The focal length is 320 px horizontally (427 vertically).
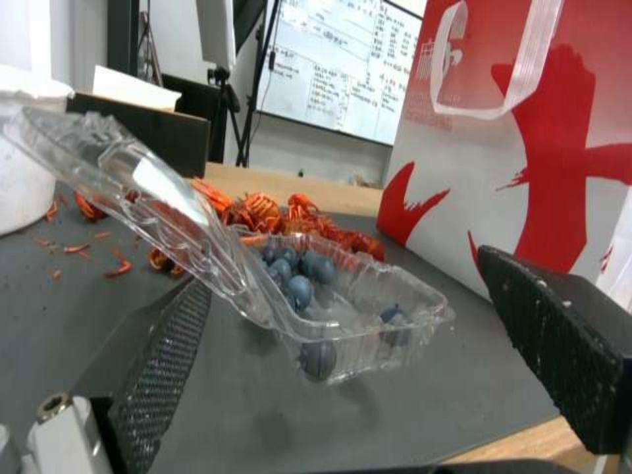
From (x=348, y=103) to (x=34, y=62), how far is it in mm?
2378

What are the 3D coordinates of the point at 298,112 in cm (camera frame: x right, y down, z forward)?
(-13.4, -75.6, 251.6)

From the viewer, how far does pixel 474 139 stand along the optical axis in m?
0.378

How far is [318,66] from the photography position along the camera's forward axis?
2502 mm

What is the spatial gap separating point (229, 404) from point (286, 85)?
245.3 cm

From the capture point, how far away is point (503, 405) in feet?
0.760

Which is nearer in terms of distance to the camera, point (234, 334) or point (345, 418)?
point (345, 418)

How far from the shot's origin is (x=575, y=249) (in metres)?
0.310

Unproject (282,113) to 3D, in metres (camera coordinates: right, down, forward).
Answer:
(-0.258, -0.732, 2.460)

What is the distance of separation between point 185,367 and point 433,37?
1.520ft

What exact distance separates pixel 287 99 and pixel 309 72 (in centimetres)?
23.8

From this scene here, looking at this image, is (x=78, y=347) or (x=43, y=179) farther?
(x=43, y=179)

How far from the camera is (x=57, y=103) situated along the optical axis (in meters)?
0.274

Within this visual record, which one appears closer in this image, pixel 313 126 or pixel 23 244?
pixel 23 244

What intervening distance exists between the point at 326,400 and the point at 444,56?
32.0 centimetres

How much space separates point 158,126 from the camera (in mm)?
504

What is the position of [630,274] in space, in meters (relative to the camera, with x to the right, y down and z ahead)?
(0.345, 0.029, 0.347)

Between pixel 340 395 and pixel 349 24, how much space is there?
2.711m

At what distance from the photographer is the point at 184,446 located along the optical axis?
14.9 centimetres

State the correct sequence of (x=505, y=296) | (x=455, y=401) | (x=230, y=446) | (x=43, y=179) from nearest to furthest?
(x=505, y=296) < (x=230, y=446) < (x=455, y=401) < (x=43, y=179)

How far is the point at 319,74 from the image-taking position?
2.519 m

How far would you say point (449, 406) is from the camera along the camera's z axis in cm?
21.6

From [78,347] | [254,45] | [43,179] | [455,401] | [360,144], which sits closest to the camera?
[78,347]
